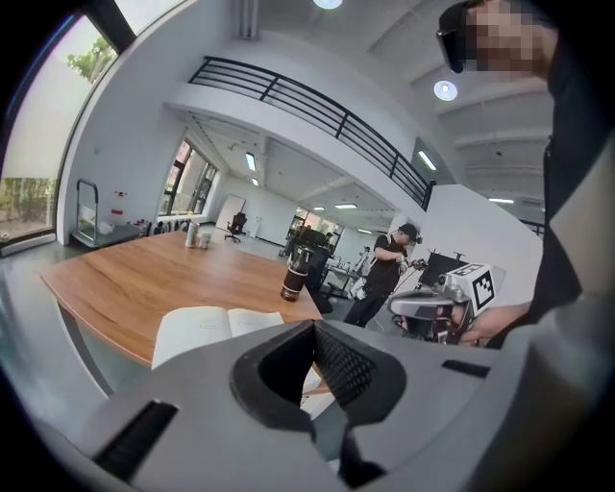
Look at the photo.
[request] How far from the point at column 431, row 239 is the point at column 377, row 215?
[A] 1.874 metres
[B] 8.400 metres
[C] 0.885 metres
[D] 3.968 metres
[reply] [A]
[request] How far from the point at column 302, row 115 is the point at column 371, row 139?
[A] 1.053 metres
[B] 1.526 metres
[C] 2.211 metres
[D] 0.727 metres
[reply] [B]
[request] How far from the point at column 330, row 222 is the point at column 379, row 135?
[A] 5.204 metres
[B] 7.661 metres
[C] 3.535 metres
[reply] [C]
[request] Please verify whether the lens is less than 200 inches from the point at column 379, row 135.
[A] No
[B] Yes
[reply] [B]
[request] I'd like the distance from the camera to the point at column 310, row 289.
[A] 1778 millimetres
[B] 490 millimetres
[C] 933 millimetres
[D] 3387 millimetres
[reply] [A]
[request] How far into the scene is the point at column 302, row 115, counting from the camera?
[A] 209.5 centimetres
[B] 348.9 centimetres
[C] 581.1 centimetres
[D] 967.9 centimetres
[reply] [A]
